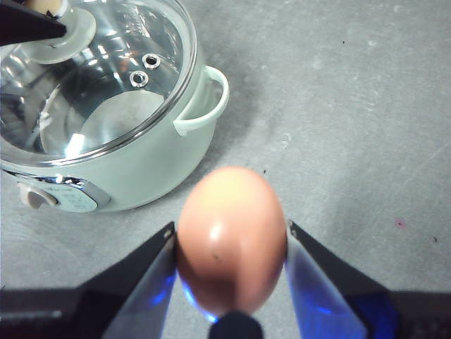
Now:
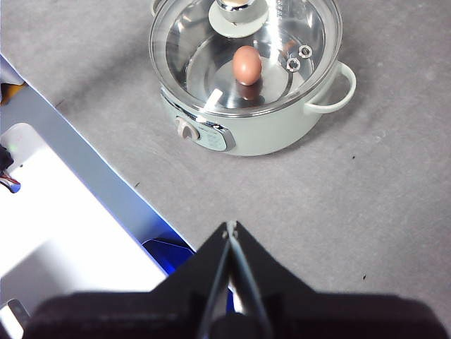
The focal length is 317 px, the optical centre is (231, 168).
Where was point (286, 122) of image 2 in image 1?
[161, 151]
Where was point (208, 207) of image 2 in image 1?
hidden
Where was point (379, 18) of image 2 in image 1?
[250, 22]
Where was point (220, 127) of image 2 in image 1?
[74, 180]
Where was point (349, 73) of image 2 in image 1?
[218, 75]
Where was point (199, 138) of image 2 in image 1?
[58, 203]
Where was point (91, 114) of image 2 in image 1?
out of view
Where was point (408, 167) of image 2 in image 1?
[325, 165]
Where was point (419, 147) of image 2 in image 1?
[330, 140]
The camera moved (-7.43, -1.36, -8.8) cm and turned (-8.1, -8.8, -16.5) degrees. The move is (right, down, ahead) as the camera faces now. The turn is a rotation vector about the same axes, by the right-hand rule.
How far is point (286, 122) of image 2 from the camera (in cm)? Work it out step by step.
Match in image 1: (161, 151)
Lens distortion: small
Corrected for the turn = (161, 151) rotated by (8.1, 8.8, 16.5) degrees = (223, 94)
Shift in x = 223 - 286 = -63 px
Pixels from centre = 223 - 231 = -8 px
Depth = (focal length * move right - pixels from centre * move ahead) / shift = (317 * (-7.43) - (-8) * (-8.8)) / (-63) = (-2355.31 - 70.4) / (-63) = -2425.71 / (-63) = 38.5 cm
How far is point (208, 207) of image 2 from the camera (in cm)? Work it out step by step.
Match in image 1: hidden, so can't triangulate
Depth by eye ≈ 46.9 cm
